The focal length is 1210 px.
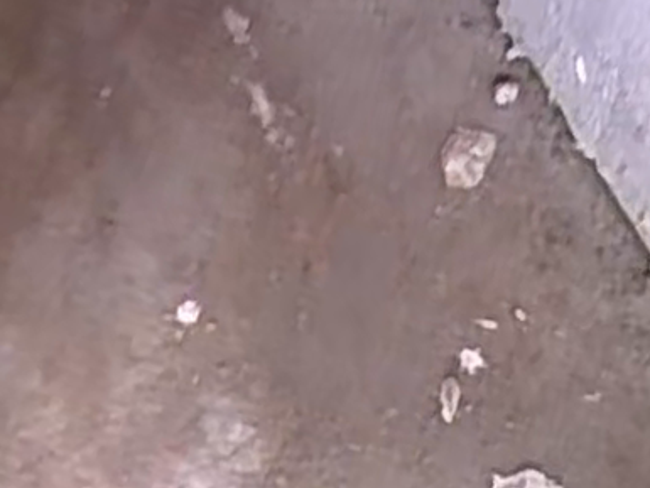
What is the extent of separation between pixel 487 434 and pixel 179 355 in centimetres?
16.3

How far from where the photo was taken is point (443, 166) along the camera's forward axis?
67.6 cm

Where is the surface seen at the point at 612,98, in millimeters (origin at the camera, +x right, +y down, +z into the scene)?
(147, -74, 613)

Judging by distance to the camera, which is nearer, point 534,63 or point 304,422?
point 304,422

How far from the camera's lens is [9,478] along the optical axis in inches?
23.64

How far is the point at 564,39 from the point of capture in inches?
25.42

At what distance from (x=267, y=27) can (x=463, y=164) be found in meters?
0.152

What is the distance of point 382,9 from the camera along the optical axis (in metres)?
0.736

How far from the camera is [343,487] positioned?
0.593 metres

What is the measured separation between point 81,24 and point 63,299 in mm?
178

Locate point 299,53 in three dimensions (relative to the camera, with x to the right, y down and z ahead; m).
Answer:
(-0.015, -0.114, 0.725)

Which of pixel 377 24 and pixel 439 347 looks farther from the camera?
pixel 377 24

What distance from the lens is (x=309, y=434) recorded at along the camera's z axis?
60.7cm

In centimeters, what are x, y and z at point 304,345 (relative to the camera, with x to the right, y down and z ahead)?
(-1.1, 5.3, 63.0)

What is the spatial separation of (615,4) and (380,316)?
19.8 cm

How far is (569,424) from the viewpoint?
0.602m

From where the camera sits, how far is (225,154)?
0.688 m

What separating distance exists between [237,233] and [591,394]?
20.9 cm

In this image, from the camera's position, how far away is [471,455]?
59.8 centimetres

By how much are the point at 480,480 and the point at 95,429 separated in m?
0.194

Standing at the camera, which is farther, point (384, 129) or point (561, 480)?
point (384, 129)
